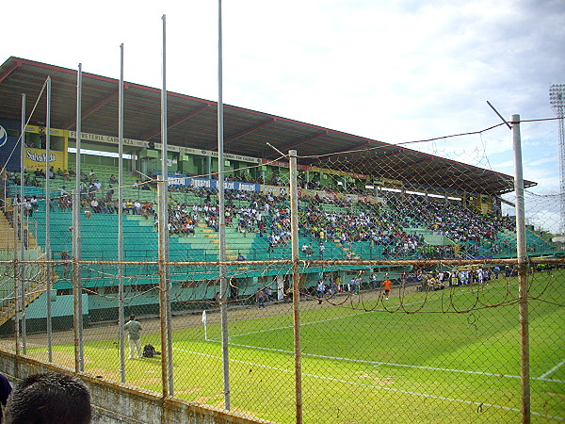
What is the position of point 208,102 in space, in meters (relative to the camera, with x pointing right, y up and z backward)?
(-4.47, 6.63, -28.23)

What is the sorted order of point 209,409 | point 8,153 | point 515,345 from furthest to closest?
point 8,153, point 515,345, point 209,409

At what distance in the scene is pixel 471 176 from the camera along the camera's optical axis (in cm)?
696

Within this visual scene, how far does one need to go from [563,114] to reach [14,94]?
4345 centimetres

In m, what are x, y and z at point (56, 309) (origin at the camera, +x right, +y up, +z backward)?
(-9.86, -4.24, -20.33)

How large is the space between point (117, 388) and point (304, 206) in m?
15.6

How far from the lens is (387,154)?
8.20m

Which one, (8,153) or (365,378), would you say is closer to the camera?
(365,378)

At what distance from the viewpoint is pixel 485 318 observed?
19906 millimetres

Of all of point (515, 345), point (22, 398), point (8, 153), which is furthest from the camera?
point (8, 153)

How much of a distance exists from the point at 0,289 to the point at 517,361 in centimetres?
1736

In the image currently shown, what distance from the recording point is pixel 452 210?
37.1 feet

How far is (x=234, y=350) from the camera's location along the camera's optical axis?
51.1 feet

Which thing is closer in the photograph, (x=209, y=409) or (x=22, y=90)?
(x=209, y=409)

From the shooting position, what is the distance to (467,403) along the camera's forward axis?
8.93 meters

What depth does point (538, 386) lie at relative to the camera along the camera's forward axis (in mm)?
9742

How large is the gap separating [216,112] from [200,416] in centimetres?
2540

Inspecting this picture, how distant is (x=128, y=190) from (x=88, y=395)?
1060 inches

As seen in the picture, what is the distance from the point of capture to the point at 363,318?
23.0 m

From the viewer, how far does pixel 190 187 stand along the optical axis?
29.8 m

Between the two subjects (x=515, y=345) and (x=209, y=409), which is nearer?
(x=209, y=409)

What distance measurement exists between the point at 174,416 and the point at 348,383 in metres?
5.20

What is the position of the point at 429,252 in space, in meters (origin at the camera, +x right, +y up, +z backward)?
(5.24, -1.46, -16.59)
